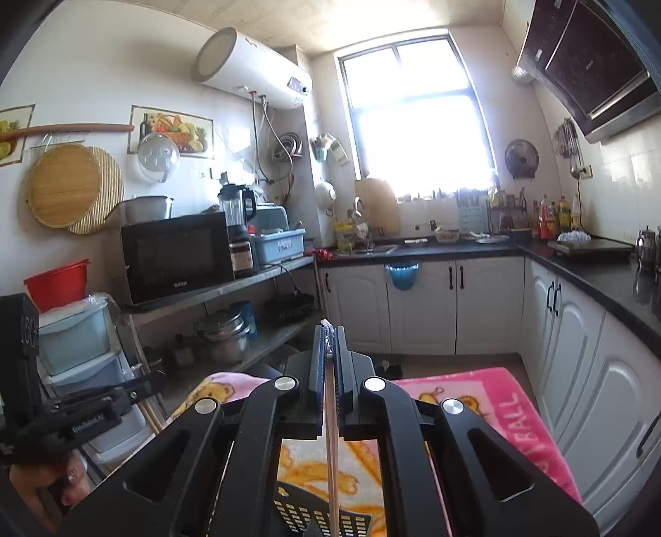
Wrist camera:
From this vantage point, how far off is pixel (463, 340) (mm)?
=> 1310mm
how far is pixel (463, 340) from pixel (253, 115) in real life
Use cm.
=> 209.0cm
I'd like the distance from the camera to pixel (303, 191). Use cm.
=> 184.4cm
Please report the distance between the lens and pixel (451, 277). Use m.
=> 1.270m
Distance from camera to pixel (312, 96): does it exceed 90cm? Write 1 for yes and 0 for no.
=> 1
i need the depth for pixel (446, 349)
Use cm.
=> 137.2cm
